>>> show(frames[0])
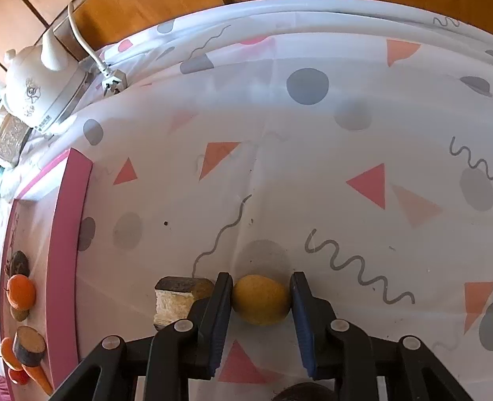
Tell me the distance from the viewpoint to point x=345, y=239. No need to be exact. 12cm
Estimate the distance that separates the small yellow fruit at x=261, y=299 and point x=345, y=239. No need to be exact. 5cm
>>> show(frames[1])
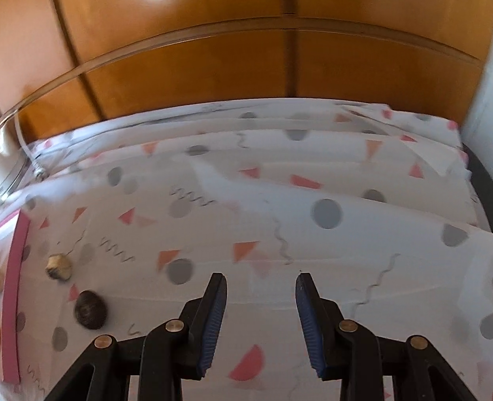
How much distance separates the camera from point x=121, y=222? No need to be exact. 29cm
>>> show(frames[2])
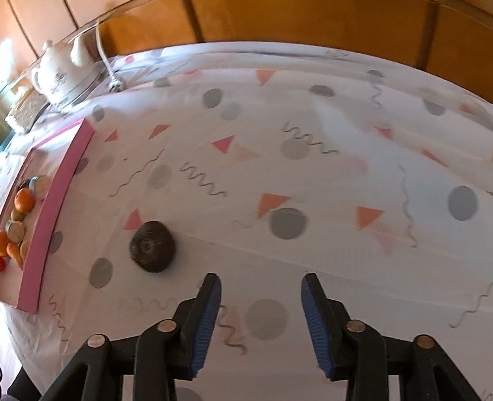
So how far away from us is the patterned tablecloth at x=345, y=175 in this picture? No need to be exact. 21cm
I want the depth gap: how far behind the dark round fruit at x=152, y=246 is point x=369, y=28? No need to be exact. 6cm
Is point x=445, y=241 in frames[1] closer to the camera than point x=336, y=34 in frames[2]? Yes
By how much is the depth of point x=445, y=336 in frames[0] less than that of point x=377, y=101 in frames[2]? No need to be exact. 15cm
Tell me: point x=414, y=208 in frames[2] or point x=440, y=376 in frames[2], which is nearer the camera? Point x=440, y=376 in frames[2]
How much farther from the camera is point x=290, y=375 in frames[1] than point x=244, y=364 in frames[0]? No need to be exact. 6cm
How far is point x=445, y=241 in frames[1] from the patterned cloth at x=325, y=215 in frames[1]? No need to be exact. 13cm
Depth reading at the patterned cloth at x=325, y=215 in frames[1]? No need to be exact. 23cm
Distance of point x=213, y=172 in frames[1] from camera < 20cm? No
